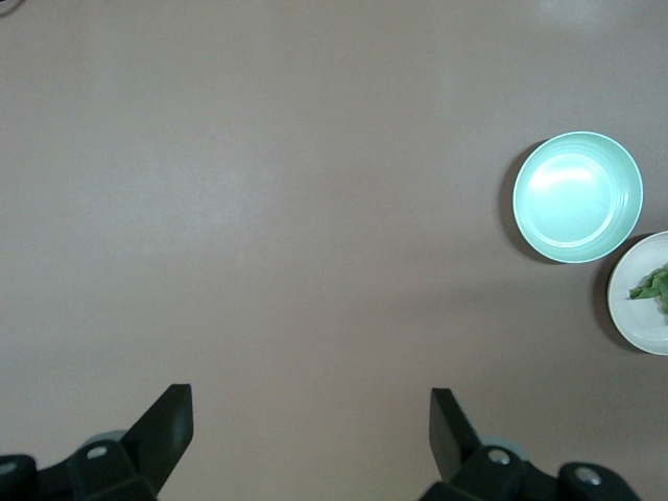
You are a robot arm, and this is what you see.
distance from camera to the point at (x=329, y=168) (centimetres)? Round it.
Roughly 63 centimeters

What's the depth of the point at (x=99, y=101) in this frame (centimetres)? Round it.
Roughly 62 centimeters

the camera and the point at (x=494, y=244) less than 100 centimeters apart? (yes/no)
Yes

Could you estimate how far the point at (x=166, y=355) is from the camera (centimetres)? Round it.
Roughly 66 centimeters

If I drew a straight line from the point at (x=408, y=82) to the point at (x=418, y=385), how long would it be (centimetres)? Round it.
Roughly 48 centimeters

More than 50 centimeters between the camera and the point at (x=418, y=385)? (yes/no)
Yes

